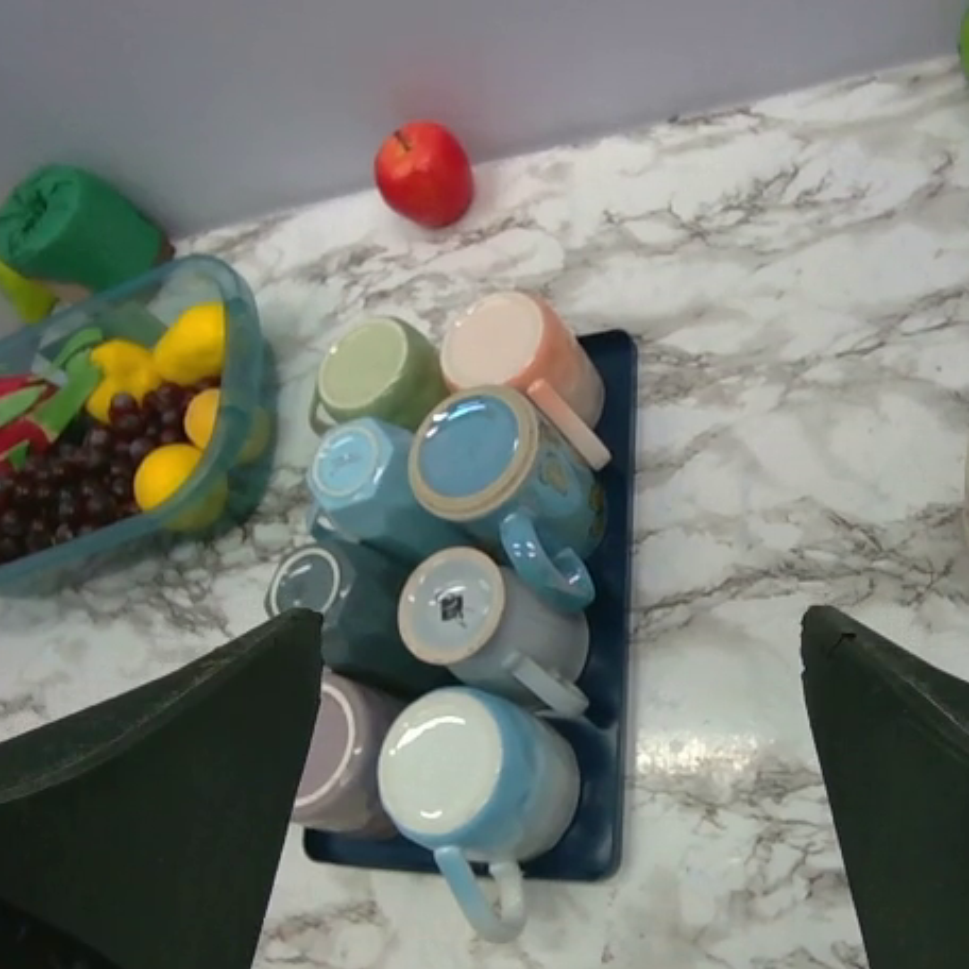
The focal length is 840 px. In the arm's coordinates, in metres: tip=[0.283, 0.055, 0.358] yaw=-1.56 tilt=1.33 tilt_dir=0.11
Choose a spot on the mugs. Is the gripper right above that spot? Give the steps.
Mugs: at (477, 457)
Where the gripper would land: (819, 809)
Error right in the image ≈ -0.148 m
Error up in the image ≈ 0.181 m
Image right, in the arm's axes = (cos(yaw), sin(yaw)) = (cos(-1.56), sin(-1.56)) = (0.011, -1.000)
Image up, in the arm's axes = (-sin(yaw), cos(yaw)) = (1.000, 0.011)
Move = error right × image right + error up × image up = -0.148 × (0.011, -1.000) + 0.181 × (1.000, 0.011) = (0.179, 0.150) m
New position = tip + move = (0.283, 0.055) + (0.179, 0.150) = (0.462, 0.205) m
Length of the move = √(0.179² + 0.150²) = 0.234 m
Lined up (within 0.02 m)? 0.234 ≥ 0.02, so no
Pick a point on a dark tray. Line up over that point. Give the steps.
Dark tray: at (613, 723)
Where the gripper would land: (819, 809)
Error right in the image ≈ -0.113 m
Error up in the image ≈ 0.053 m
Image right, in the arm's axes = (cos(yaw), sin(yaw)) = (cos(-1.56), sin(-1.56)) = (0.011, -1.000)
Image up, in the arm's axes = (-sin(yaw), cos(yaw)) = (1.000, 0.011)
Move = error right × image right + error up × image up = -0.113 × (0.011, -1.000) + 0.053 × (1.000, 0.011) = (0.052, 0.114) m
New position = tip + move = (0.283, 0.055) + (0.052, 0.114) = (0.335, 0.169) m
Length of the move = √(0.052² + 0.114²) = 0.125 m
Lined up before moving (within 0.02 m)? 0.125 ≥ 0.02, so no
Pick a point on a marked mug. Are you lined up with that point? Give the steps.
Marked mug: at (464, 606)
Where the gripper would land: (819, 809)
Error right in the image ≈ -0.169 m
Error up in the image ≈ 0.106 m
Image right, in the arm's axes = (cos(yaw), sin(yaw)) = (cos(-1.56), sin(-1.56)) = (0.011, -1.000)
Image up, in the arm's axes = (-sin(yaw), cos(yaw)) = (1.000, 0.011)
Move = error right × image right + error up × image up = -0.169 × (0.011, -1.000) + 0.106 × (1.000, 0.011) = (0.104, 0.170) m
New position = tip + move = (0.283, 0.055) + (0.104, 0.170) = (0.387, 0.225) m
Length of the move = √(0.104² + 0.170²) = 0.199 m
Lined up (within 0.02 m)? 0.199 ≥ 0.02, so no
